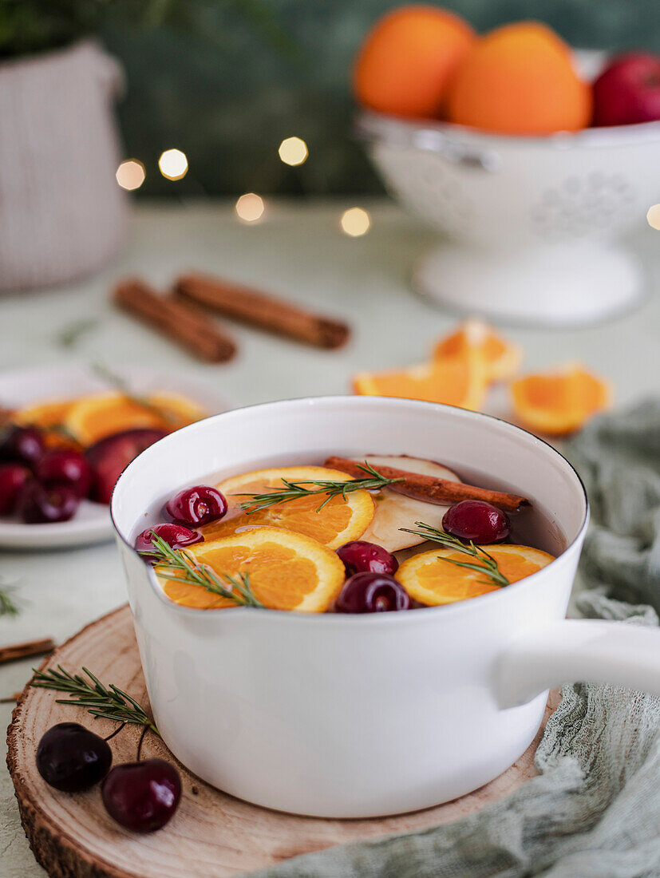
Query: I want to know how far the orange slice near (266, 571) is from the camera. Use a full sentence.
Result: Relative to the camera, the orange slice near (266, 571) sits at a depth of 18.0 in.
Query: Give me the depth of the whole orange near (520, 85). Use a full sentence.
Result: The range from the camera to the whole orange near (520, 85) is 34.1 in.
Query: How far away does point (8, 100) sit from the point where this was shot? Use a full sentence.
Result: From the viewpoint of this photo, point (8, 100) is 35.6 in away.
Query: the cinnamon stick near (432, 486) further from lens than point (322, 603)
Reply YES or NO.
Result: YES.
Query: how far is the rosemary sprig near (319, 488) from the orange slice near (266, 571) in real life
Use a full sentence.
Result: The vector from the orange slice near (266, 571) to the rosemary sprig near (319, 488) has a length of 2.6 in.
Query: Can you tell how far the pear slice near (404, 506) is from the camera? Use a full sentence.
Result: Looking through the camera, the pear slice near (404, 506) is about 20.3 in away.
